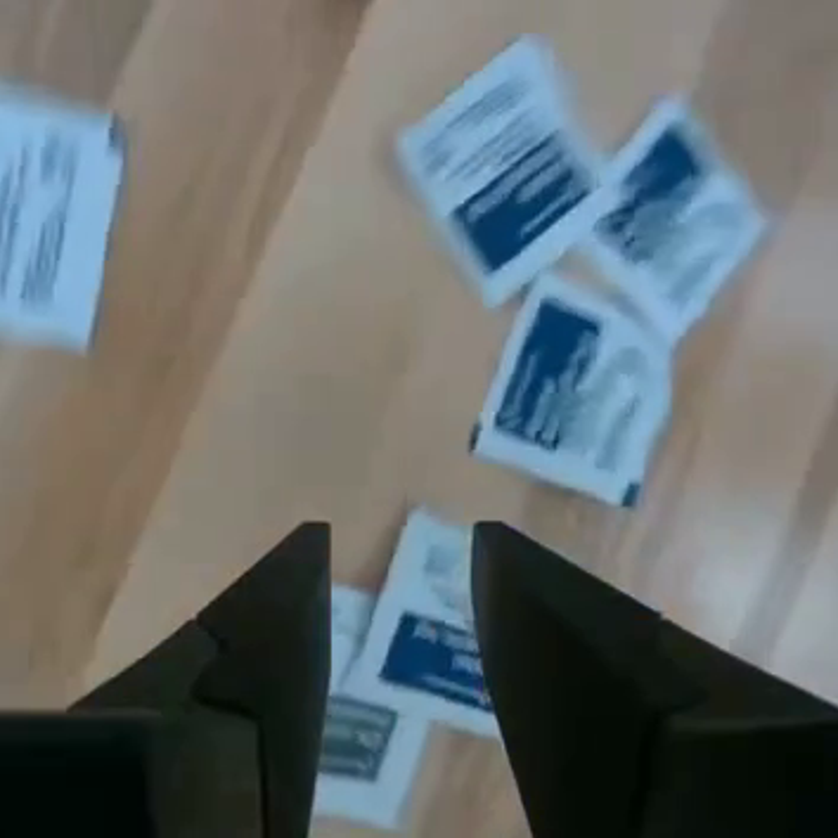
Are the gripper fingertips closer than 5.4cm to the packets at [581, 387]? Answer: nope
